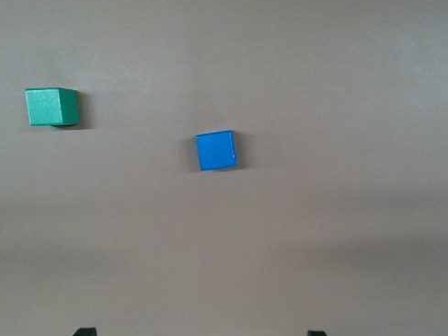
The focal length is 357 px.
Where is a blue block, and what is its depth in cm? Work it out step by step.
Position in the image: (214, 151)
Opposite edges: (196, 154), (236, 148)
Size in pixels = √((236 − 196)² + (154 − 148)²) = 40 px
Real size ≈ 5.7 cm
Depth = focal length × real size ÷ size in pixels = 357 × 5.7 ÷ 40 = 50.9 cm
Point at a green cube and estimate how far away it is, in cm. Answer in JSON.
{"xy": [51, 107], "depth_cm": 48.7}
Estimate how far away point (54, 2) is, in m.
0.501
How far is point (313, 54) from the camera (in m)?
0.503
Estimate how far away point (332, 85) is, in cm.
51.2
